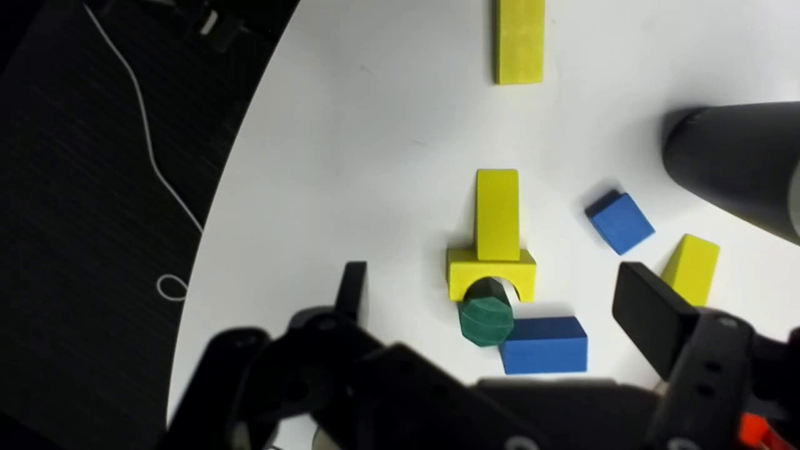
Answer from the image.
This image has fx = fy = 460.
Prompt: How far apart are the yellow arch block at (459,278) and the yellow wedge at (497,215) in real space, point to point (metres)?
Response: 0.054 metres.

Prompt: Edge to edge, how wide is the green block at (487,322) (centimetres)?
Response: 3.7 centimetres.

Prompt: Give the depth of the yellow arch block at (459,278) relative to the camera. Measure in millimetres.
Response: 331 millimetres.

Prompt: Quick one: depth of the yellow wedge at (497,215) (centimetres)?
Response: 33.5 centimetres.

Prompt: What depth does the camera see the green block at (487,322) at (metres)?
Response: 0.320 metres.

